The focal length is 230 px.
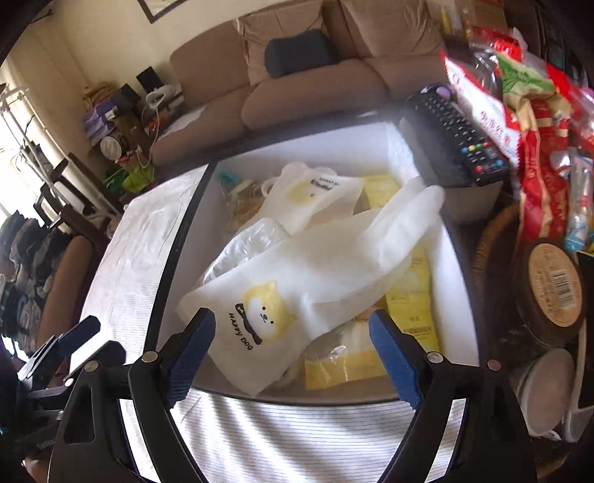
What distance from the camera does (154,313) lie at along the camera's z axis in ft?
0.65

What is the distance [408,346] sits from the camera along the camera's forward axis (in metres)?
0.08

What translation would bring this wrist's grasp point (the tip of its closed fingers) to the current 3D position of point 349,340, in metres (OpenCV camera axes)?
(0.051, 0.049, 0.062)

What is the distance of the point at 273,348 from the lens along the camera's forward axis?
0.20m

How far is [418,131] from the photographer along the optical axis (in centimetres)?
23.4

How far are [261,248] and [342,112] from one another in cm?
85.8

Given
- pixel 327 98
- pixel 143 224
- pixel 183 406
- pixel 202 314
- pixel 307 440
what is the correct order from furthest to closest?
pixel 327 98 > pixel 143 224 > pixel 183 406 > pixel 307 440 > pixel 202 314

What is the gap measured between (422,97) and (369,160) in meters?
0.14

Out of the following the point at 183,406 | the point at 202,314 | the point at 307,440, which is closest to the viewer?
the point at 202,314

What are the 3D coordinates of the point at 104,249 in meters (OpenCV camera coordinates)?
(-0.990, 0.017, 0.906)

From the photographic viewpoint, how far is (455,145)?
0.619 ft

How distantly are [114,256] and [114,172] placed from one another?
4.950 feet

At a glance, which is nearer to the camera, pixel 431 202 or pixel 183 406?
pixel 431 202

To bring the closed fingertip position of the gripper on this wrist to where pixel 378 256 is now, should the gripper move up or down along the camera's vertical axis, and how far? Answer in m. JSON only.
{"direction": "up", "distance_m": 0.028}

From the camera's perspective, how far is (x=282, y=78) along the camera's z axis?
0.93 meters

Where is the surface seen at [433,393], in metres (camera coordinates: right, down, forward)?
(0.045, 0.046, 0.051)

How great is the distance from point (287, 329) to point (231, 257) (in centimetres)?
8.4

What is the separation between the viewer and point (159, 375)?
0.205ft

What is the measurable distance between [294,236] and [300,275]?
0.04 m

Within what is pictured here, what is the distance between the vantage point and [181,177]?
583mm

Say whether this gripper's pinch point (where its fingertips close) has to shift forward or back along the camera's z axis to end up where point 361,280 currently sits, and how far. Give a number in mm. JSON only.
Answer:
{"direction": "forward", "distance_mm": 58}

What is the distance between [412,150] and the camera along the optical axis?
215mm

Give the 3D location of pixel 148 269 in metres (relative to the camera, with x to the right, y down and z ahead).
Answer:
(-0.312, 0.050, 0.427)

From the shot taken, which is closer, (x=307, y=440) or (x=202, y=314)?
(x=202, y=314)

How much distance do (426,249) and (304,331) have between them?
0.16 metres

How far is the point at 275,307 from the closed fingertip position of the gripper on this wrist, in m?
0.07

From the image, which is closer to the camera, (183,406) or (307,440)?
(307,440)
